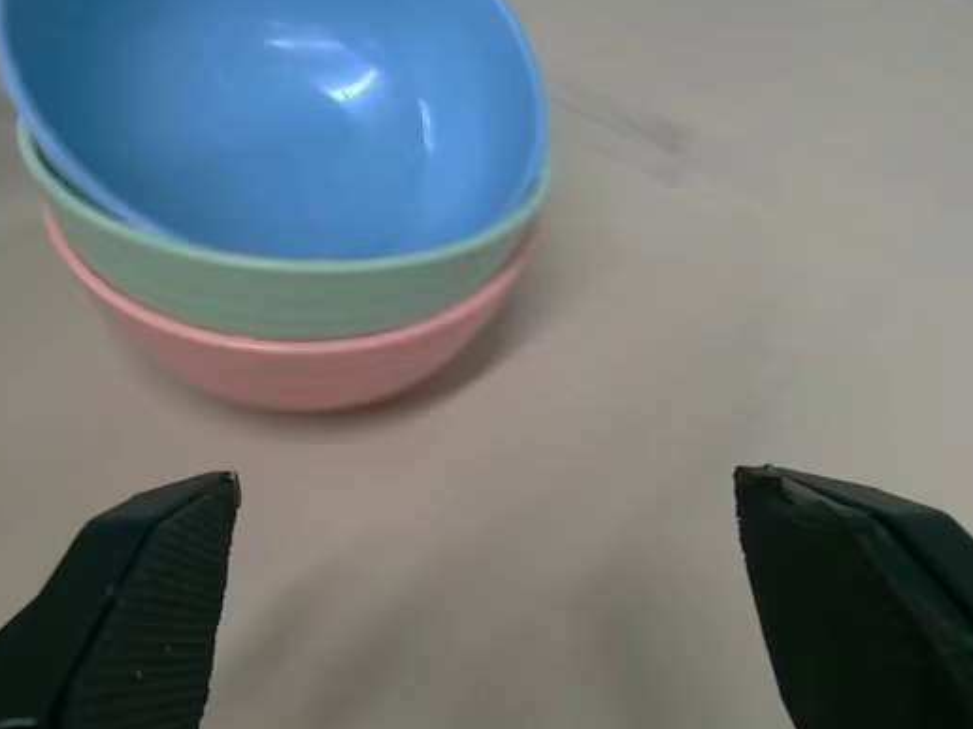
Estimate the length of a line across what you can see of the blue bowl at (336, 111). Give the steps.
Actual size ≈ 13.7 cm
Edge pixels: (17, 111), (545, 111)
Apparent size = 545 - 17 = 528 px
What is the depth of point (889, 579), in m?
0.067
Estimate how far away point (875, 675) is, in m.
0.068
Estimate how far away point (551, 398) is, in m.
0.239
